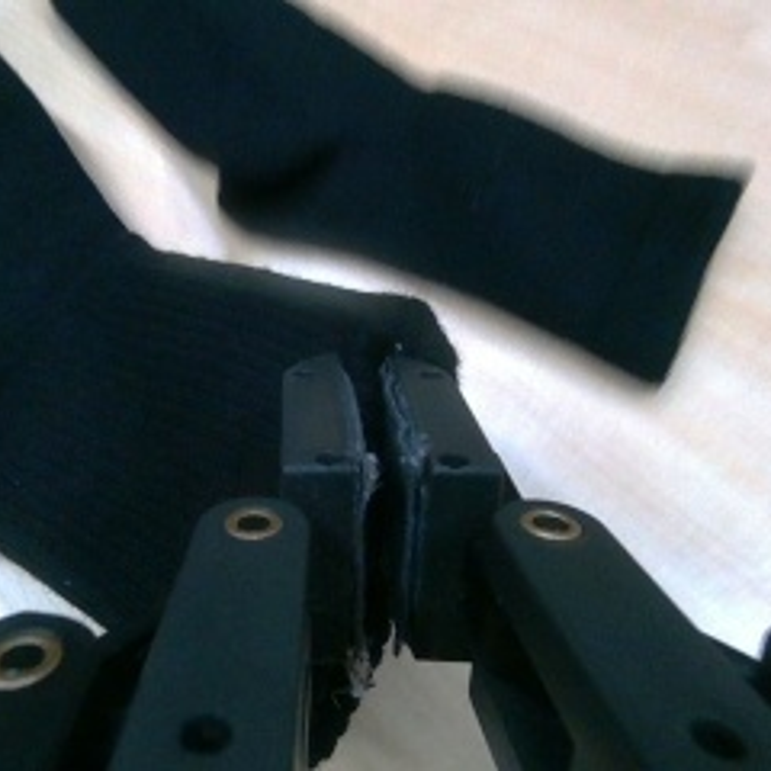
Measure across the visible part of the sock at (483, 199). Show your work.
Physical span ≈ 21.6 cm
Edge pixels: (87, 44), (697, 284)
Span in pixels = √((697 − 87)² + (284 − 44)²) = 656 px
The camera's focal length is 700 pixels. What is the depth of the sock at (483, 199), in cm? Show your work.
Depth = focal length × physical span / span in pixels = 700 × 21.6 / 656 = 23.0 cm
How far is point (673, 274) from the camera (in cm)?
18.7
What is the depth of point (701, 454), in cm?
16.4
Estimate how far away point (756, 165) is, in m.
0.208
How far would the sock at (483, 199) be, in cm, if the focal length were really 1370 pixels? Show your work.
Depth = focal length × physical span / span in pixels = 1370 × 21.6 / 656 = 45.1 cm
